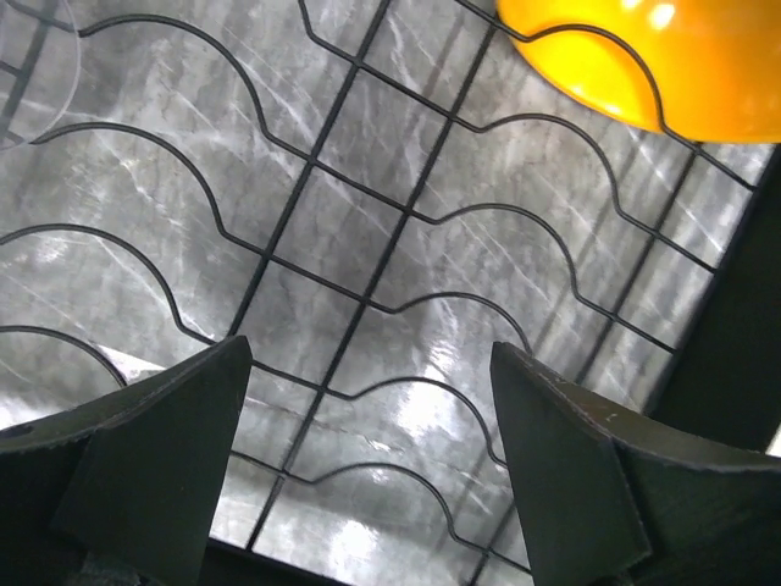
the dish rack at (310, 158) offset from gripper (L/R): left 25 mm
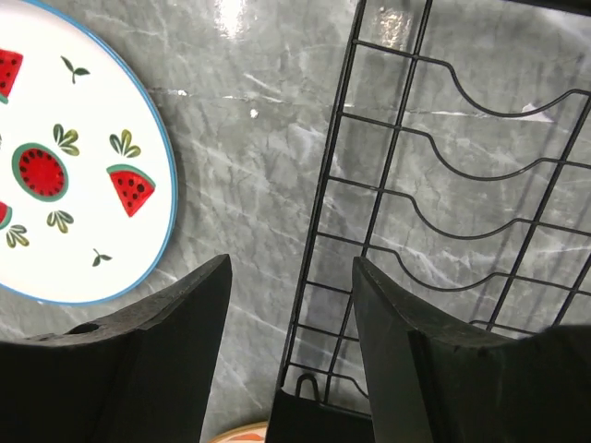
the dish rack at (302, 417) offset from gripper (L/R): right 5 mm
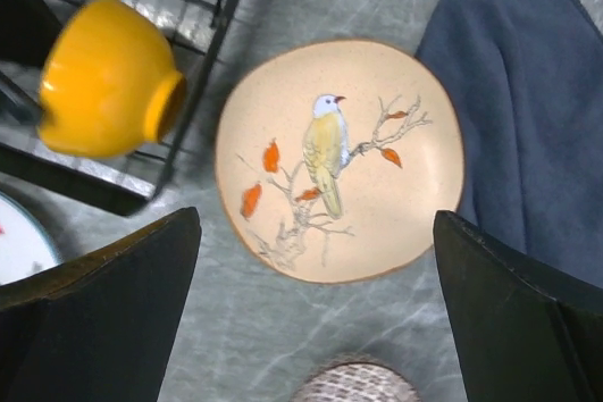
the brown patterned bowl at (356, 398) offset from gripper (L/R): right 26 mm
